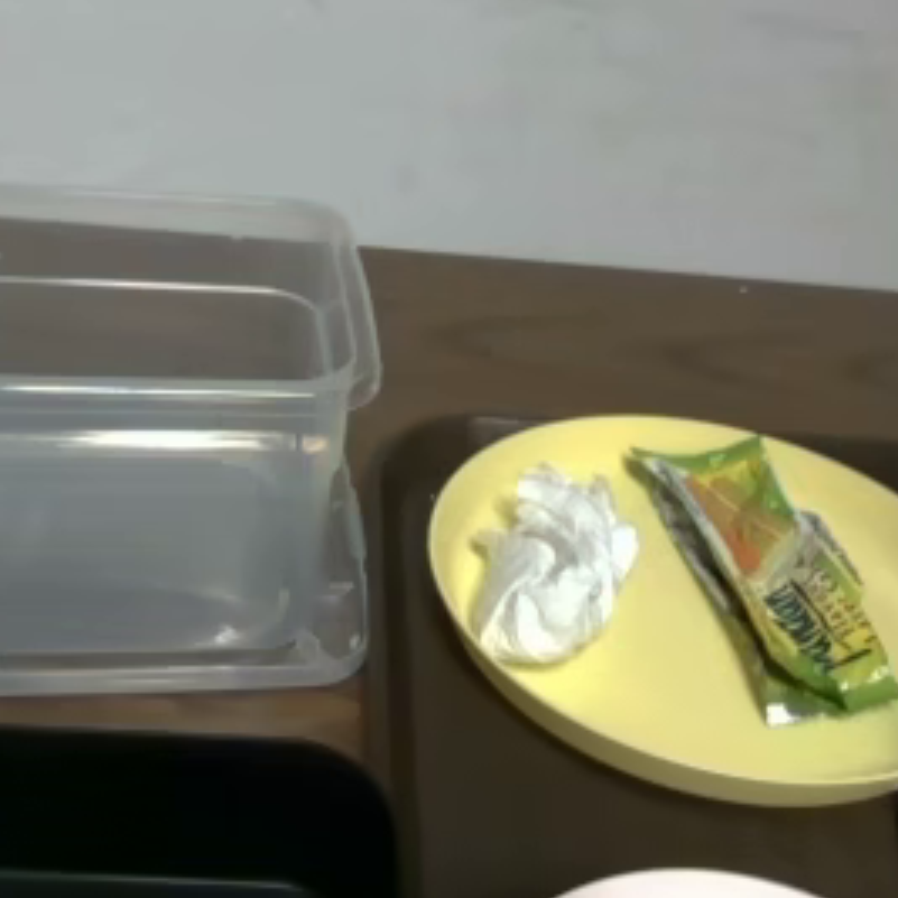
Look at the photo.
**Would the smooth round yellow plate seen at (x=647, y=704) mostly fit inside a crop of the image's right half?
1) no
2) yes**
2

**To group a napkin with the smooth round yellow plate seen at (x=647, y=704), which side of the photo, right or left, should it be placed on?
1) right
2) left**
1

